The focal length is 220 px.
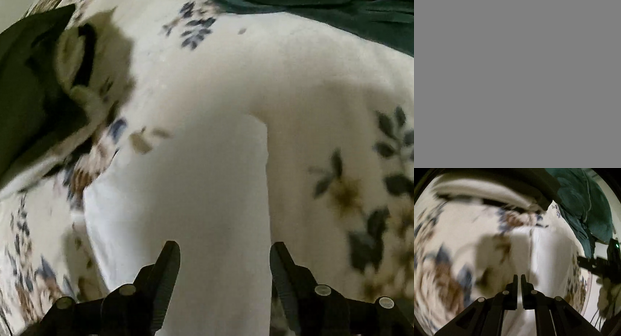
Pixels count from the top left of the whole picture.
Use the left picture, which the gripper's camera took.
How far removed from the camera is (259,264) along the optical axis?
0.165 metres

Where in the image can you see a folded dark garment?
[7, 99]

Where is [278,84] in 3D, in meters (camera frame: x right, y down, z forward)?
(0.059, -0.073, 0.174)

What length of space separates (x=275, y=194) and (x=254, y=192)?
0.69 inches

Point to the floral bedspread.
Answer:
(390, 175)

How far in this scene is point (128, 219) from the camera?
0.221 m

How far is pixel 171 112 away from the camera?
211 mm

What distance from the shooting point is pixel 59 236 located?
280 millimetres

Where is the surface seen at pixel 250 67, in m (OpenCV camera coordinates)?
(0.037, -0.092, 0.184)

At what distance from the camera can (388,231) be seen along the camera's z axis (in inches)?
5.14

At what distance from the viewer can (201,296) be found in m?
0.181

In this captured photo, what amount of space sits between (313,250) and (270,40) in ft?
0.617

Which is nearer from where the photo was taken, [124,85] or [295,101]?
[295,101]

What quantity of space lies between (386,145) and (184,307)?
23.7 cm

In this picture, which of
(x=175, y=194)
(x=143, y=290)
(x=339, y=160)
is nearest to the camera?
(x=143, y=290)

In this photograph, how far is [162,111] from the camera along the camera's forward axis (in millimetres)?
215

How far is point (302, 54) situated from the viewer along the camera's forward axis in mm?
166

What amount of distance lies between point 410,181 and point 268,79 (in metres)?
0.151

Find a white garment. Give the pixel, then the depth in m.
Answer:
[204, 204], 0.189 m

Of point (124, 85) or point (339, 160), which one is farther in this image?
point (124, 85)
